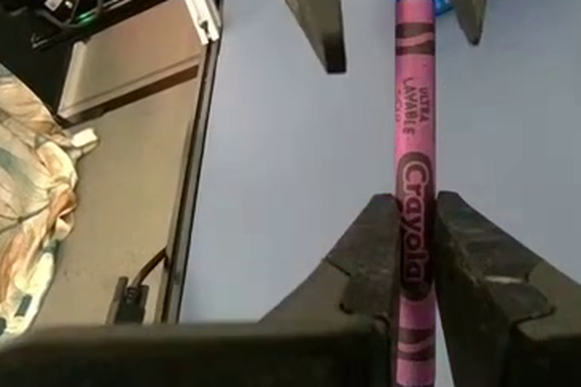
i need the depth for the purple crayon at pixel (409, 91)
(Unit: centimetres) Answer in JSON. Answer: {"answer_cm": 10.4}
Starting from the current fingertip position, how should the arm move in the gripper frame to reach the paper wrapper in centimetres? Answer in JSON. Count left and up and forward as positive. Answer: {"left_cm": 0.2, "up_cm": 0.6, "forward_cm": -0.5}
Figure out if the end effector must move up or down in its own image frame to point at the purple crayon. Answer in JSON. Answer: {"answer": "up"}
In which direction and by how much should the end effector translate sideways to align with the purple crayon in centimetres? Answer in JSON. Use signs: + is left. Answer: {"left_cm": 0.2}
